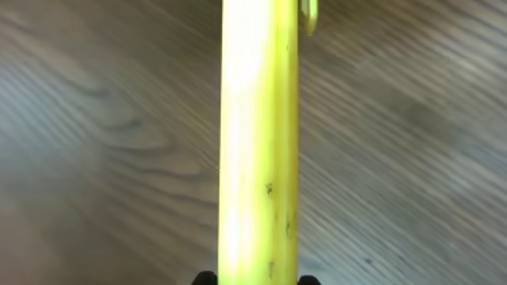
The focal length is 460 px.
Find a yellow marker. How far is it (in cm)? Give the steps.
Pixel: (259, 89)
Opposite edges: (222, 130), (297, 131)
Span in the image = √((297 - 222)² + (131 - 130)²) = 75 px
Real span ≈ 1.3 cm
Distance from the camera = focal length · real span / span in the image = 460 · 1.3 / 75 = 8.0 cm
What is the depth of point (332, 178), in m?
0.23
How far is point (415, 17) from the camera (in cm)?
21.0
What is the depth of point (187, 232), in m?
0.27
